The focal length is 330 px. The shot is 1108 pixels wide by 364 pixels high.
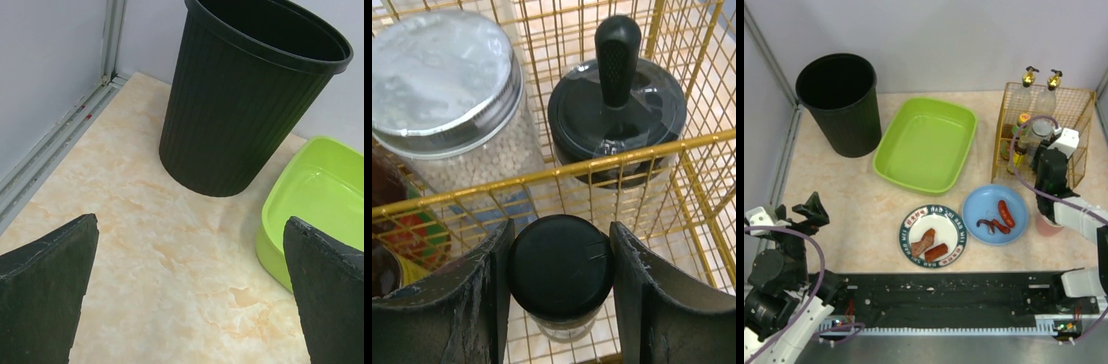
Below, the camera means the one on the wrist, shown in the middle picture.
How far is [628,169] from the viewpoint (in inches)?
5.42

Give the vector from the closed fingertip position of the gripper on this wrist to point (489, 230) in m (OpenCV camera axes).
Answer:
(-0.038, 0.003, 0.020)

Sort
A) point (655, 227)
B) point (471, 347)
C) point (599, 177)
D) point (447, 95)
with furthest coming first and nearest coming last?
1. point (655, 227)
2. point (599, 177)
3. point (447, 95)
4. point (471, 347)

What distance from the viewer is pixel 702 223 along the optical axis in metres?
0.246

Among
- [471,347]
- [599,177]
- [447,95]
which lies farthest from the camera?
[599,177]

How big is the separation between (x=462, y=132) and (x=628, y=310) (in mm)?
76

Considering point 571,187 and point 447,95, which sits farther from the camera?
point 571,187

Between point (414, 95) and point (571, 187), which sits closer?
point (414, 95)

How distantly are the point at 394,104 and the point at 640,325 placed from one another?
0.324 ft

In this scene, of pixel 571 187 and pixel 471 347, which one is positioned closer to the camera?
pixel 471 347

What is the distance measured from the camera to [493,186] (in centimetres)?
12.3

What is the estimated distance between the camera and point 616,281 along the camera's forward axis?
12.1 centimetres

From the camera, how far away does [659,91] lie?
142 millimetres

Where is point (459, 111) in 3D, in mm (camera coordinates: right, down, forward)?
(-30, -22, 104)

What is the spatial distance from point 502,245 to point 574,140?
55 mm

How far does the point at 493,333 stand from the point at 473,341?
19mm

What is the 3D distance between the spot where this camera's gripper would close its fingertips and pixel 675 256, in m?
0.145

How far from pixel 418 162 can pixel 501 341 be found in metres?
0.066

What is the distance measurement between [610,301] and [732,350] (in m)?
0.216

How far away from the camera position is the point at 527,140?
5.43 inches

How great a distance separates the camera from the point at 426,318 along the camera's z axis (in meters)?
0.054

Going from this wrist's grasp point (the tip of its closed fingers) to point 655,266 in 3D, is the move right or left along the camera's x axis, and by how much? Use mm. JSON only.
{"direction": "right", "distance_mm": 24}

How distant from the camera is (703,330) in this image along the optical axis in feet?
0.151

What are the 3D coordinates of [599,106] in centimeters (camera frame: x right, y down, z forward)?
(2.0, -3.3, 14.2)

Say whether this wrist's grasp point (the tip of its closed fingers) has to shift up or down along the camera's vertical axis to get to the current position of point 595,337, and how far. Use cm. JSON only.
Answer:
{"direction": "down", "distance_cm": 9.3}

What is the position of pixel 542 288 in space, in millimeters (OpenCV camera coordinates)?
(-4, 38, 116)

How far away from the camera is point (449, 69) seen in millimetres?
112
